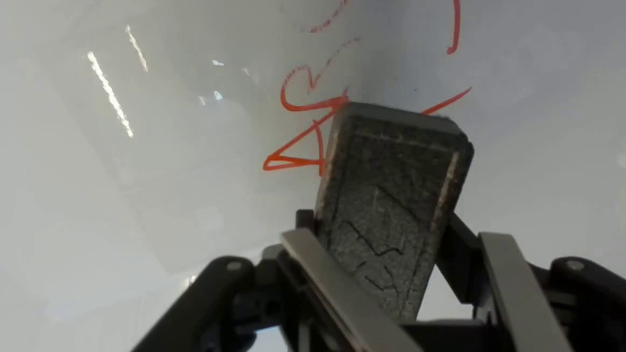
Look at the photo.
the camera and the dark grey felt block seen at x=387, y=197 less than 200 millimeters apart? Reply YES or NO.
YES
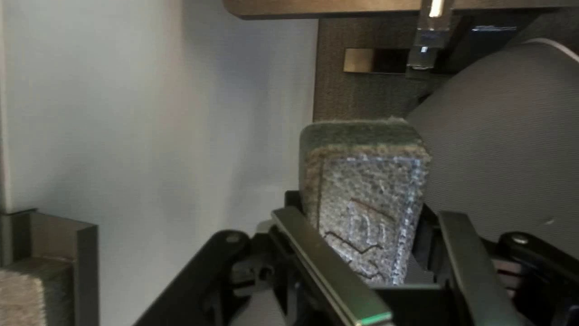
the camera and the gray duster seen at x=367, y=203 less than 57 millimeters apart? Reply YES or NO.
NO
